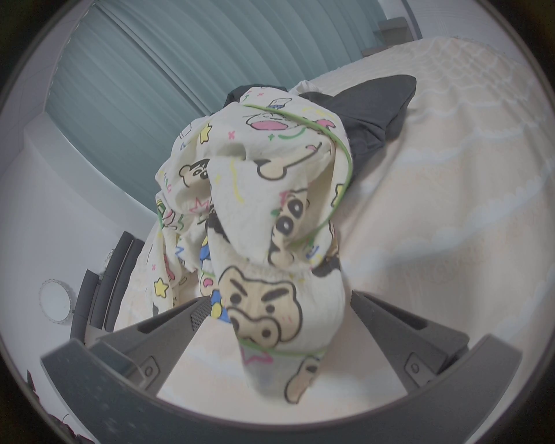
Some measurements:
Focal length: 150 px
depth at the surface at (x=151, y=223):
173.0 cm
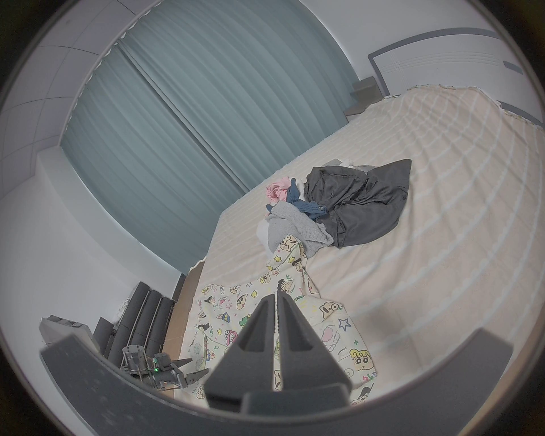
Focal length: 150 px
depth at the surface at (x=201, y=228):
172.2 cm
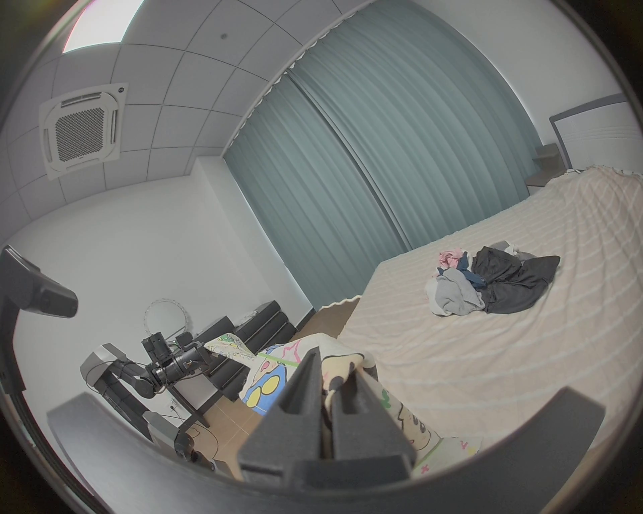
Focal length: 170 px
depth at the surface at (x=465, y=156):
109.9 cm
